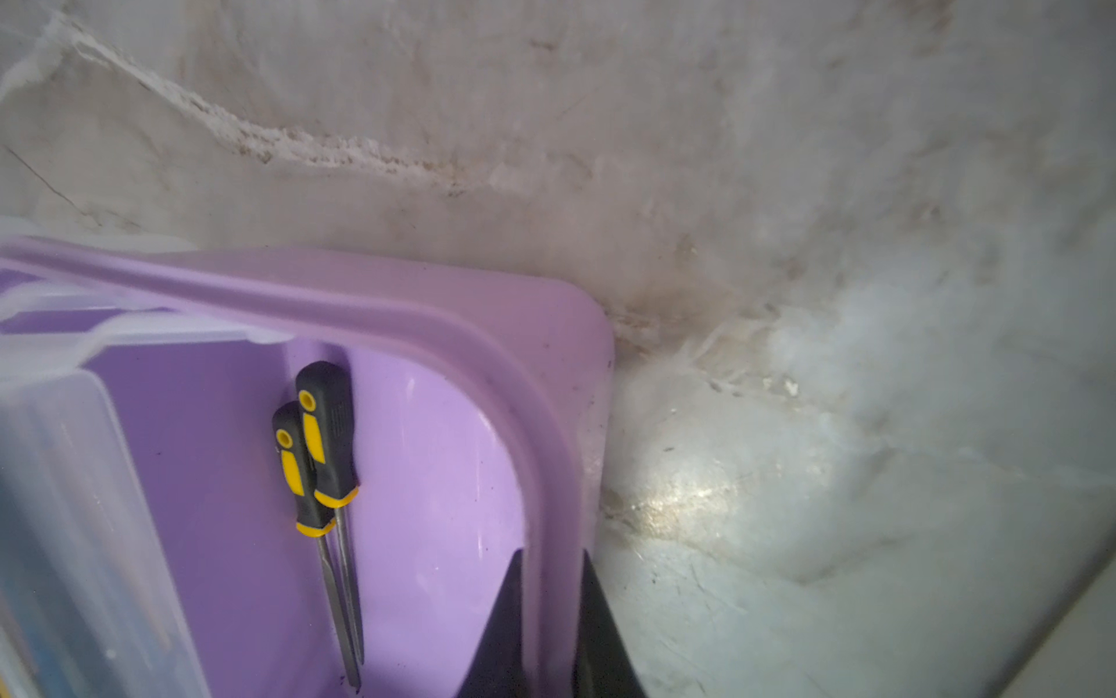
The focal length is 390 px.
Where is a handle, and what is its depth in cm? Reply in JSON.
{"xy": [323, 386], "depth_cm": 14.8}
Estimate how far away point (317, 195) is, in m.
0.14
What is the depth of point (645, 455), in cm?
13.1
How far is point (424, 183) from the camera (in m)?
0.13
